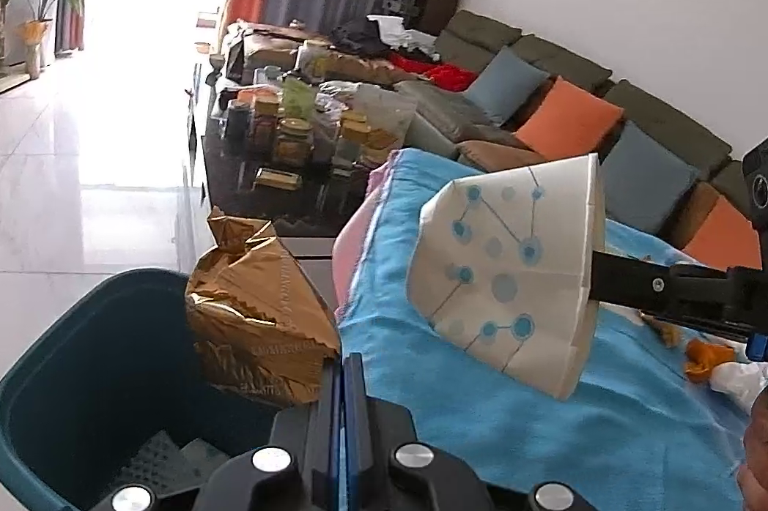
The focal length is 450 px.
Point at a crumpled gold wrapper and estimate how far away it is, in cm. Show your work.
Pixel: (254, 322)
Edge pixels: (187, 285), (337, 334)
Span in the image = √((337 - 187)² + (334 - 285)²) = 158 px
Real span ≈ 4.5 cm
Distance from the camera = focal length × real span / span in the image = 450 × 4.5 / 158 = 12.8 cm
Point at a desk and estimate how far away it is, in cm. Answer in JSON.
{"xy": [518, 424], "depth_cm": 19.9}
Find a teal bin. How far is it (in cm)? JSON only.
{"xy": [100, 381], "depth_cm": 27.1}
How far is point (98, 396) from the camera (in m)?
0.271
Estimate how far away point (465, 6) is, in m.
2.816
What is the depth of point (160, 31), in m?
3.023
